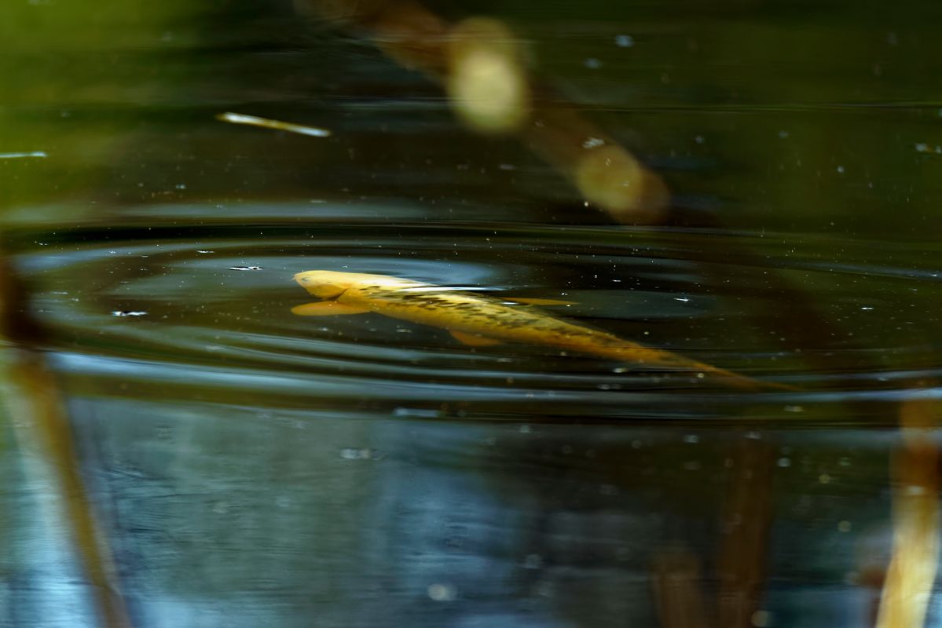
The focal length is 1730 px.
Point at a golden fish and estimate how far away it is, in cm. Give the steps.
Position in the image: (487, 319)
Edge pixels: (295, 278), (789, 387)
Size in pixels = √((789 - 295)² + (387 - 278)²) = 506 px
True size ≈ 31.4 cm
Distance from the camera = focal length × true size / size in pixels = 1730 × 31.4 / 506 = 107.4 cm
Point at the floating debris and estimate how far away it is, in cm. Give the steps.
Position in the image: (273, 124)
Edge pixels: (217, 115), (330, 133)
Size in pixels = √((330 - 217)² + (133 - 115)²) = 114 px
True size ≈ 9.7 cm
Distance from the camera = focal length × true size / size in pixels = 1730 × 9.7 / 114 = 147.2 cm
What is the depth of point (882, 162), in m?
1.393
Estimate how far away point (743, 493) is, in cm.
91.9
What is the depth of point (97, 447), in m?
0.935
